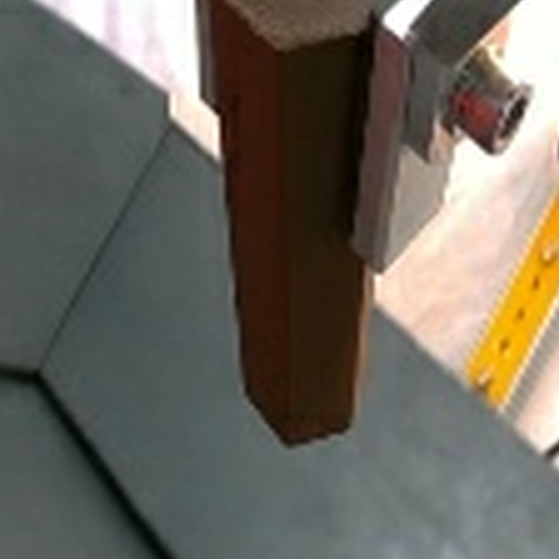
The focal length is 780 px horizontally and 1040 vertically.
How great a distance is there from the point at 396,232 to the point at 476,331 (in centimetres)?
47.8

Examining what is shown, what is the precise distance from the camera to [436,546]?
0.441 metres

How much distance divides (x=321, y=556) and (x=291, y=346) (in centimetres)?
30.6

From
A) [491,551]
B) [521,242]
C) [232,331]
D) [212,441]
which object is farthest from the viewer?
[521,242]

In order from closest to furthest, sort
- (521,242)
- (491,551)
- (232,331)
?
(491,551) < (232,331) < (521,242)

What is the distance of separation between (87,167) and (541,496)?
13.92 inches

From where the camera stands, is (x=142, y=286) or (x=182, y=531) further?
(x=142, y=286)

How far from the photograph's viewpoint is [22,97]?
20.80 inches

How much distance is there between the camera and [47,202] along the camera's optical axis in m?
0.536

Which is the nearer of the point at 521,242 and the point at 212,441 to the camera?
the point at 212,441

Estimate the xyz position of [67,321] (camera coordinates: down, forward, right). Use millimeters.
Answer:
(22, 539, -147)

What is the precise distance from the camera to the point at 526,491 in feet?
1.514

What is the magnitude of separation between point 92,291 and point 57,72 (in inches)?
4.77

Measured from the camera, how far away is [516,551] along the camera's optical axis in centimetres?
43.9

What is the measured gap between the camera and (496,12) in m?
0.104

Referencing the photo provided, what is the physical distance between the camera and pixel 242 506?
1.493ft

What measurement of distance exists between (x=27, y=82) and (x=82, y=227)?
0.084 m

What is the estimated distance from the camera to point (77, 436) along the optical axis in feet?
1.637

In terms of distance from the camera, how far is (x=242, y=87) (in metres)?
0.124

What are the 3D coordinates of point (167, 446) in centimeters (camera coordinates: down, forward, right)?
(7.7, 47.9, -6.9)

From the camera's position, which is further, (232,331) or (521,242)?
(521,242)

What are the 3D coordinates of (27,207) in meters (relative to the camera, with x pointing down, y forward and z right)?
(-0.036, 0.521, -0.169)

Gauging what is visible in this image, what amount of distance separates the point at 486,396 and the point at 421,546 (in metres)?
0.142
